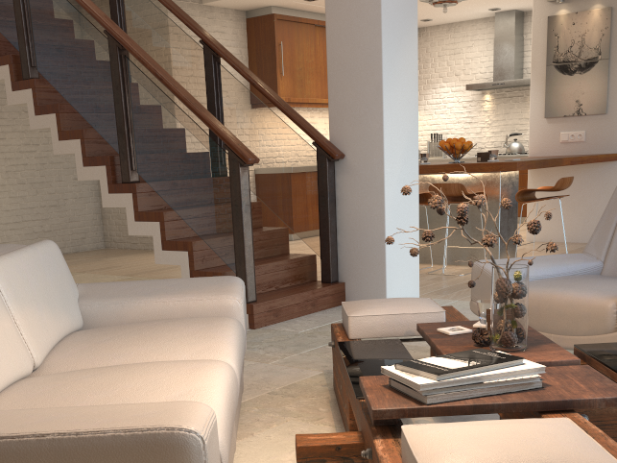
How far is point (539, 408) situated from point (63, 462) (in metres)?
1.24

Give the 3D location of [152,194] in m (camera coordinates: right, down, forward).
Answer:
(-1.08, -0.25, 5.92)

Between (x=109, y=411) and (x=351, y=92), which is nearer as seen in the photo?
(x=109, y=411)

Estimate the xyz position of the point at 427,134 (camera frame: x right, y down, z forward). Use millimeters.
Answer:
(1824, -1436, 13426)

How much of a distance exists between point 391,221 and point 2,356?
146 inches

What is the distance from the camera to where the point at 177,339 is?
296 centimetres

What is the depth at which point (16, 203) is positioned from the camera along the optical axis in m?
10.2

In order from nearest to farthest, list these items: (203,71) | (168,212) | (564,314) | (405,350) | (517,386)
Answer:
(517,386) → (405,350) → (564,314) → (168,212) → (203,71)

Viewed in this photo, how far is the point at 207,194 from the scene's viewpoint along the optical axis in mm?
5473

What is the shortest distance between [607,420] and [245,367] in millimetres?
2223

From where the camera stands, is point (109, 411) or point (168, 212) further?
point (168, 212)

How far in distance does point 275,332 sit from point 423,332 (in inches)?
83.5

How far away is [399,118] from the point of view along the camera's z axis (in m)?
5.90

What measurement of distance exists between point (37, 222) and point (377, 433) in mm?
8930

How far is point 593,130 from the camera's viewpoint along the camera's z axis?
9120 millimetres

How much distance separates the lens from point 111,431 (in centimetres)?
165

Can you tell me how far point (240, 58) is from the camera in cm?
1099

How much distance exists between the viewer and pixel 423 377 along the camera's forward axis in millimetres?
2245

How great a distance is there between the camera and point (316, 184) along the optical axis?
606cm

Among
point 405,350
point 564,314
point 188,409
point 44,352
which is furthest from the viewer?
point 564,314

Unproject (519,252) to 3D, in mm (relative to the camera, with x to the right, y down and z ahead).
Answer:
(2145, 221, 8674)

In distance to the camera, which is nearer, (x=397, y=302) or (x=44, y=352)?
(x=44, y=352)

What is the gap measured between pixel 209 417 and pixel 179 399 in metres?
0.36
